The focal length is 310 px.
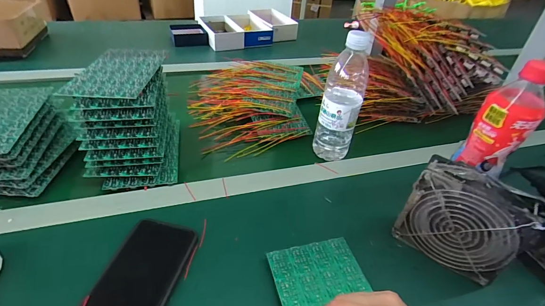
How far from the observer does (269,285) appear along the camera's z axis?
36.1 cm

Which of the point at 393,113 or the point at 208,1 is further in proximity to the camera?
the point at 208,1

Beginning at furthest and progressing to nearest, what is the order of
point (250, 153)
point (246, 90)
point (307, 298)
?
point (246, 90) → point (250, 153) → point (307, 298)

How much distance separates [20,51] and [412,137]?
0.951m

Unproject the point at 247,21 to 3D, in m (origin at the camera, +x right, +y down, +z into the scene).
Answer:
(-0.088, -0.468, 1.118)

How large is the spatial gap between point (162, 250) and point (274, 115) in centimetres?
33.6

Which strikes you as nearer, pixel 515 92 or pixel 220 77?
pixel 515 92

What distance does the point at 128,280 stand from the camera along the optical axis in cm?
34.0

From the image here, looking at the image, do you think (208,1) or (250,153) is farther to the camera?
(208,1)

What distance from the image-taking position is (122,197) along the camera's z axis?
0.442 metres

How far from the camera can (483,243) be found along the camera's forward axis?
0.352m

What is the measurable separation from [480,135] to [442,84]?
20.6 cm

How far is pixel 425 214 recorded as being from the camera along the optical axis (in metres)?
0.377

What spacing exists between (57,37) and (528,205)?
1167 mm

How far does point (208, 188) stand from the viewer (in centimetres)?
46.7

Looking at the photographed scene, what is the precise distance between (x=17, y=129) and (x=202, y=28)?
2.181 ft

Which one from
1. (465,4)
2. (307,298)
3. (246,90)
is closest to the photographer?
(307,298)

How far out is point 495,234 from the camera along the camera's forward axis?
0.338 metres

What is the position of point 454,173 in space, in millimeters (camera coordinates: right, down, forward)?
(206, 23, 356)

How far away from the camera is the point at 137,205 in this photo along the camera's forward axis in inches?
16.83

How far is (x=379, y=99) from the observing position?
62.9 centimetres

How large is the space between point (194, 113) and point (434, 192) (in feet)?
1.491

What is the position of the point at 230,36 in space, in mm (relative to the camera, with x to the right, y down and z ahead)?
(-122, -338, 903)
